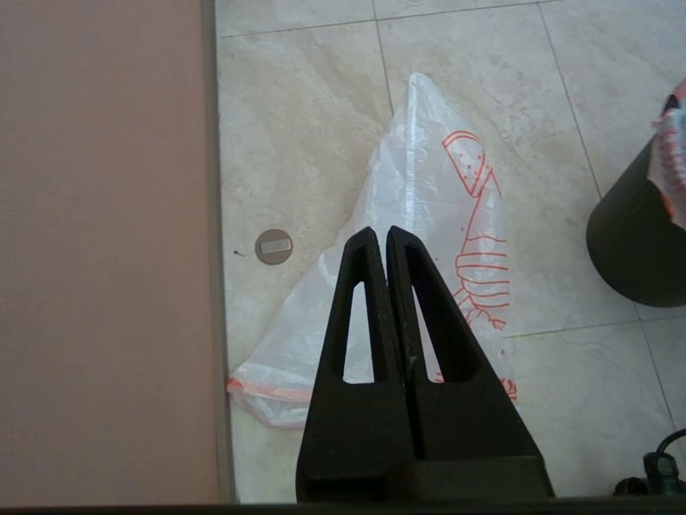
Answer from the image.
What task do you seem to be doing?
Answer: Picking up a plastic bag
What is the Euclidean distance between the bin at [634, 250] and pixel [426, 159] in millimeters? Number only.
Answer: 287
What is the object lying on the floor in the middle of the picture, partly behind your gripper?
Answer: A white plastic bag
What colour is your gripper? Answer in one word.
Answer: Black
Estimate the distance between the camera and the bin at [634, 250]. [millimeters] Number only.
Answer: 586
